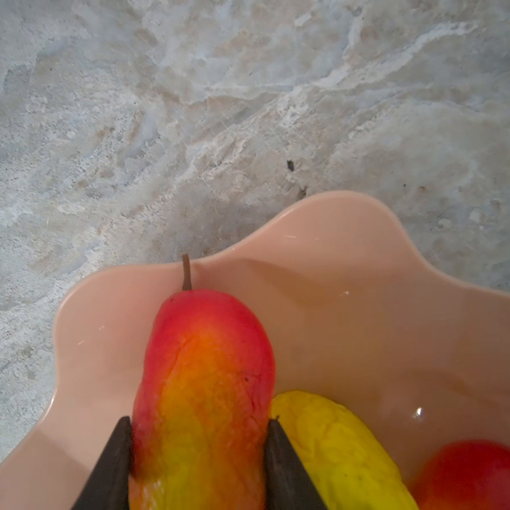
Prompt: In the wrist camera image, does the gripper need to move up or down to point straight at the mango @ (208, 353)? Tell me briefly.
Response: In the picture, up.

